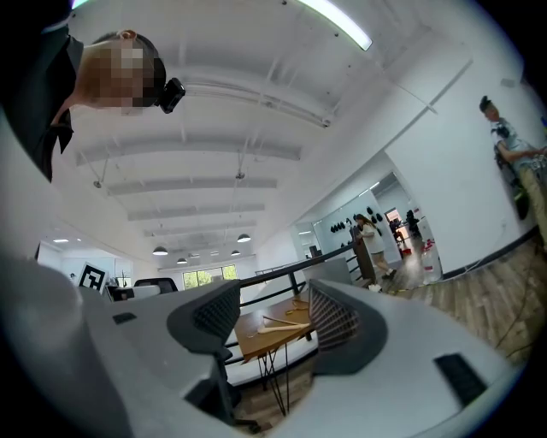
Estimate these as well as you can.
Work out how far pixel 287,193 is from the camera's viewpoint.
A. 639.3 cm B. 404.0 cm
B.
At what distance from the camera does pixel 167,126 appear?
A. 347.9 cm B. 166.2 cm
B.
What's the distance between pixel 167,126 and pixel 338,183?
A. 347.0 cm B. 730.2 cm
A.
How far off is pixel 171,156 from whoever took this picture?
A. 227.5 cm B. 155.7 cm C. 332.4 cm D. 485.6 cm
A.
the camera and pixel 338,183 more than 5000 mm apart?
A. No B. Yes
A.
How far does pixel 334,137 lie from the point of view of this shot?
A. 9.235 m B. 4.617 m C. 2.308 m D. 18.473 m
C.
